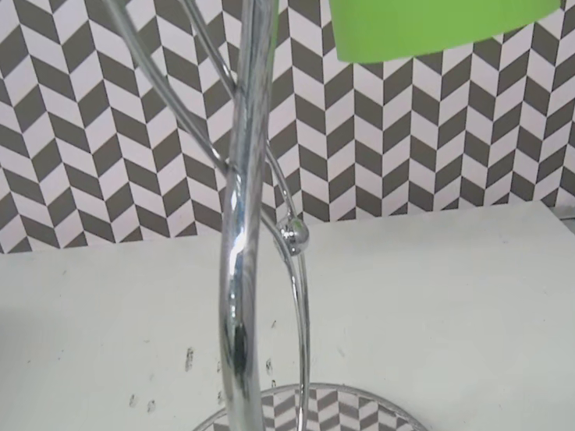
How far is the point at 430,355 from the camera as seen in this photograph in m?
0.33

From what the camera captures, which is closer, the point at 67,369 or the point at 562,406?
the point at 562,406

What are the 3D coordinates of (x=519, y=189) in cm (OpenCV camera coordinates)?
(22.2, -2.1, 50.4)

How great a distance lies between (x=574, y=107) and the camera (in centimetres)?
47.7

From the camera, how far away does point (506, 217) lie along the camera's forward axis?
1.559 ft

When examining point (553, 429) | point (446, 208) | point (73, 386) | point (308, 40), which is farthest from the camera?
point (446, 208)

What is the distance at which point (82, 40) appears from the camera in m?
0.42

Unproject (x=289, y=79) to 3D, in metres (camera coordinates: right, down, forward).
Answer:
(0.003, -0.103, 0.447)

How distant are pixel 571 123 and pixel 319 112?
9.06 inches

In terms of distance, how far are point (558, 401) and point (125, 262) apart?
12.82 inches

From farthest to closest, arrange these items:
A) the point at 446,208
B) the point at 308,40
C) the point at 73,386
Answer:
the point at 446,208 > the point at 308,40 > the point at 73,386

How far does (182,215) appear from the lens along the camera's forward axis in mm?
483

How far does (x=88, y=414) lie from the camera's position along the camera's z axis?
0.958 feet

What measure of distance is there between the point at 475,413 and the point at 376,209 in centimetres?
24.0

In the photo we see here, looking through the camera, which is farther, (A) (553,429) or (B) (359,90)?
(B) (359,90)

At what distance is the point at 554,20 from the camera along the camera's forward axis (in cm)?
44.5

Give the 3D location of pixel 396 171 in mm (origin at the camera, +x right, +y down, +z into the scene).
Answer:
(101, -36, 486)

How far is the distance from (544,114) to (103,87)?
1.255 feet

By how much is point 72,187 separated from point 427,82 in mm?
320

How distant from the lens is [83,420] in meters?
0.29

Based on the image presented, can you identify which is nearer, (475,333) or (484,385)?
(484,385)

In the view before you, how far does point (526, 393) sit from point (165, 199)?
325 mm

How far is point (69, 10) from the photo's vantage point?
1.362 feet
